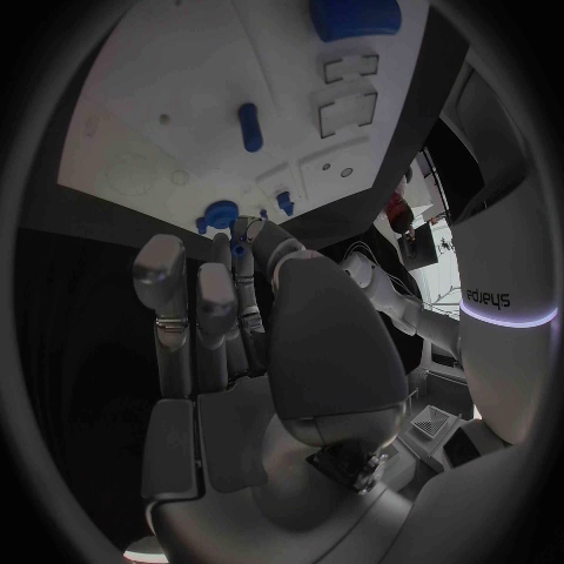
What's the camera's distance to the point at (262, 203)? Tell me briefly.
Close to 280 mm.
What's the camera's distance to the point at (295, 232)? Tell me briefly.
Close to 457 mm.
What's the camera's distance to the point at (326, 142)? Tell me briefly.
Close to 180 mm.
